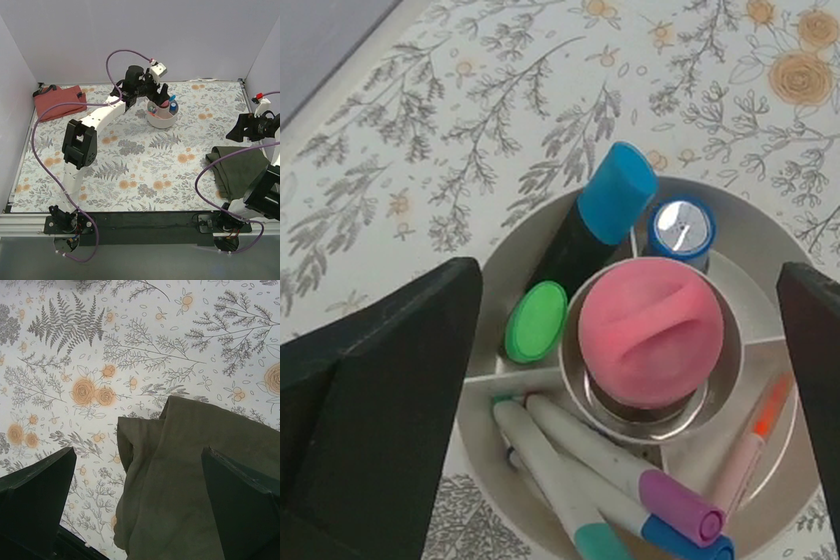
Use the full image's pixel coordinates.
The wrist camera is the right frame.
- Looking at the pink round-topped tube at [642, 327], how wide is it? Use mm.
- About 42 millimeters, judging by the image.
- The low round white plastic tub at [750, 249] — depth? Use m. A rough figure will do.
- Estimated at 0.28 meters.
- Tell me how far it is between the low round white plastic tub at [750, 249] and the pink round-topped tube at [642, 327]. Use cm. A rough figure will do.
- 12 centimeters or so.
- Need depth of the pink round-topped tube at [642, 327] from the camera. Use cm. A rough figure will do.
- Looks like 17 centimeters.
